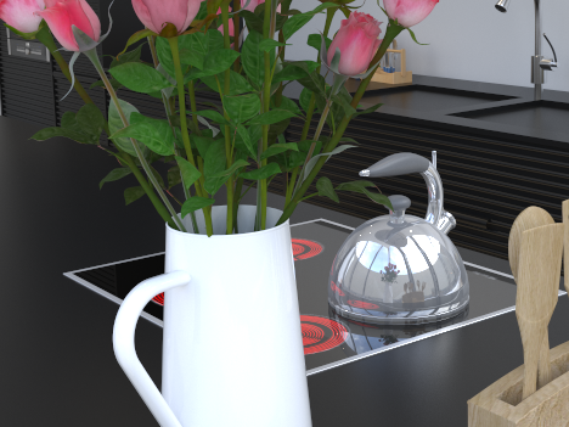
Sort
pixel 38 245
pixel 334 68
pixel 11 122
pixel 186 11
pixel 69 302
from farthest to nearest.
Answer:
pixel 11 122 > pixel 38 245 > pixel 69 302 > pixel 334 68 > pixel 186 11

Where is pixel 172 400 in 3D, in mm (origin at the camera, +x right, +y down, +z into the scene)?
(-107, 178, 1052)

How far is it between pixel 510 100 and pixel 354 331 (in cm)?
237

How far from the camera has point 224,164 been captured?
97cm

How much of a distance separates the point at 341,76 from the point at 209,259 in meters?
0.21

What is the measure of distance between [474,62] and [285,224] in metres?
3.42

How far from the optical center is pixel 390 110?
11.9 feet

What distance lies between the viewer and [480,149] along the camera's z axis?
3.23 meters

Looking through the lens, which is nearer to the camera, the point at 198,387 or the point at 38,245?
the point at 198,387

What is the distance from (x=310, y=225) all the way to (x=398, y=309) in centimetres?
58

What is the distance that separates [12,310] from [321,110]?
0.87 metres

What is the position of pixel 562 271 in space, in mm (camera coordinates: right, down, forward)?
(787, 165, 3046)

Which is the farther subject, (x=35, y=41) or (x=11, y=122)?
(x=35, y=41)

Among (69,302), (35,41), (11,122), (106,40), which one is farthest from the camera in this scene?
(35,41)

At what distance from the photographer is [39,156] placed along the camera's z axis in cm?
299

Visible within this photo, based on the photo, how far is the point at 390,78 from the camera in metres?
4.30

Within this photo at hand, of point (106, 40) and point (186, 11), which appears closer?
point (186, 11)

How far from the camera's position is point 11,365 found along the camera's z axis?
149cm

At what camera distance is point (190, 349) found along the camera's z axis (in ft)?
3.36

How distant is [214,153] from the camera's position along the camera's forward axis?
972 millimetres

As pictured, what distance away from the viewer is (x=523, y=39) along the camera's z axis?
13.4 ft

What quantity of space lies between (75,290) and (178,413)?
0.80m

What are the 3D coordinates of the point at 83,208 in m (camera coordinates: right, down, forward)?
(-0.44, -0.01, 2.36)
